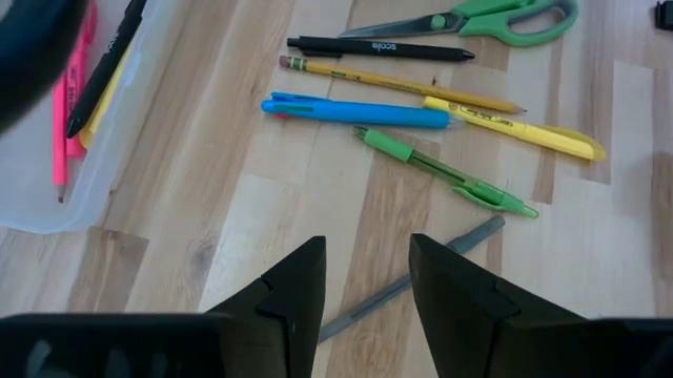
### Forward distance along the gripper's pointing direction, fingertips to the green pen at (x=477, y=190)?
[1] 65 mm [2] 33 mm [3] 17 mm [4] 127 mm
[4] 127 mm

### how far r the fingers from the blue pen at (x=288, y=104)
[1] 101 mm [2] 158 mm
[2] 158 mm

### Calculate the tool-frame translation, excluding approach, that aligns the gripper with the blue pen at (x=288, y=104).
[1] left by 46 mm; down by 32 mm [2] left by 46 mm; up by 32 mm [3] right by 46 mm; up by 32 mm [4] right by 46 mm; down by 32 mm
[2] left by 46 mm; up by 32 mm

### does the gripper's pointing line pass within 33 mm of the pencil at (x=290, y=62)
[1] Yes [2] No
[2] No

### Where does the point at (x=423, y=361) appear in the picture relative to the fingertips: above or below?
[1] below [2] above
[1] below

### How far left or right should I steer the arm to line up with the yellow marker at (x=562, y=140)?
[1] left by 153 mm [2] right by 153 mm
[2] right by 153 mm

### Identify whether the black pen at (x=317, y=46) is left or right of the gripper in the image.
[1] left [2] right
[1] left

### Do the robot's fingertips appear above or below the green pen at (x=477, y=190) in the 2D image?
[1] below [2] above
[1] below

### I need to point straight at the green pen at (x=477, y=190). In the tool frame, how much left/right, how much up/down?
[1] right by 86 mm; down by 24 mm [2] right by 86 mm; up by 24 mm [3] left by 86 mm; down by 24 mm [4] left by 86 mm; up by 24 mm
[1] right by 86 mm; down by 24 mm

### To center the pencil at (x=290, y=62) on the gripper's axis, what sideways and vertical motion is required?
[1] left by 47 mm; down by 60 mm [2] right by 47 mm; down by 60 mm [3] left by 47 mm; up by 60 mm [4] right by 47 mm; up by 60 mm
[3] left by 47 mm; up by 60 mm

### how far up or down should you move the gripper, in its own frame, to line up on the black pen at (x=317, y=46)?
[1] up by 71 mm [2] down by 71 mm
[1] up by 71 mm

